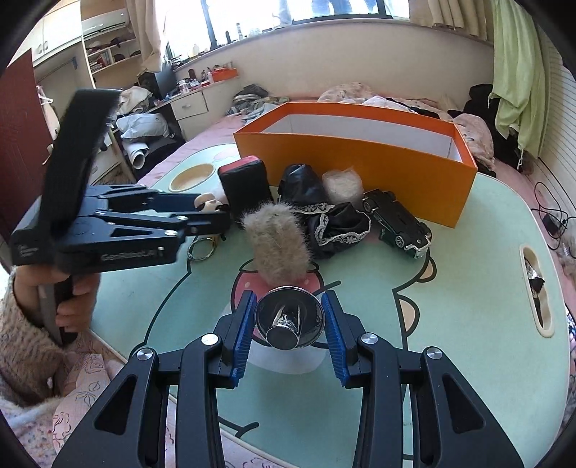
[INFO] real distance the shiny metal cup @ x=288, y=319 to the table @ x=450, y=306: 0.116 m
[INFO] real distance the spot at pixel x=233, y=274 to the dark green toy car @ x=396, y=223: 0.131 m
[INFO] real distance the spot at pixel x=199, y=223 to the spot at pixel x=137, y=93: 2.193 m
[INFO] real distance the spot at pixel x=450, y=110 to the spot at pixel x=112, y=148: 2.396 m
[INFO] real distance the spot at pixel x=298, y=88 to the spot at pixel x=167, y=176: 1.370 m
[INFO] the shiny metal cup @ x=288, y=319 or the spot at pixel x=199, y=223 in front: the shiny metal cup @ x=288, y=319
